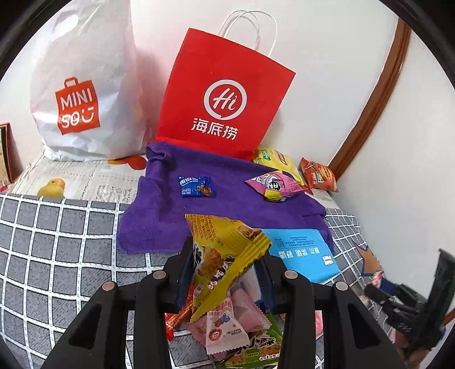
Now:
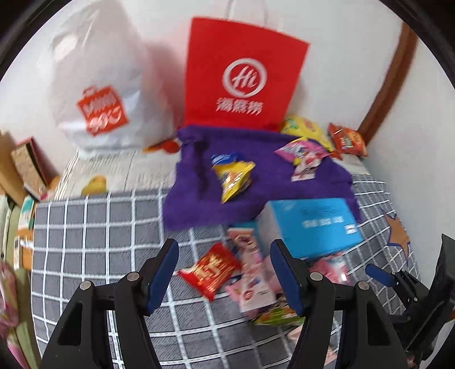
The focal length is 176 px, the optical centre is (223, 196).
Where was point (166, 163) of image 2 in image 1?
[129, 178]
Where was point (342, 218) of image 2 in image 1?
[319, 249]
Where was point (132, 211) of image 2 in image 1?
[86, 223]
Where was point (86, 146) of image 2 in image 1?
[54, 144]
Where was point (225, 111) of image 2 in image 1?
[200, 132]
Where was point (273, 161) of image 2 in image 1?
[243, 190]
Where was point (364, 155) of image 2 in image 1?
[334, 190]
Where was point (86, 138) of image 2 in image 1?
[55, 134]
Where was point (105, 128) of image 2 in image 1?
[75, 127]
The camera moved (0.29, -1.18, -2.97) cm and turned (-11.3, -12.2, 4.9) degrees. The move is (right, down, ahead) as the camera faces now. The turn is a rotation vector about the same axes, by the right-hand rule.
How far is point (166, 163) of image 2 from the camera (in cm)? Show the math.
Same point in image 1: (129, 178)
Lens distortion: too large to triangulate
Depth by eye ~ 31.9 cm
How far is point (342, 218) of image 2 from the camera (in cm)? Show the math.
Same point in image 1: (319, 249)
Lens distortion: too large to triangulate
Depth by eye ~ 22.2 cm
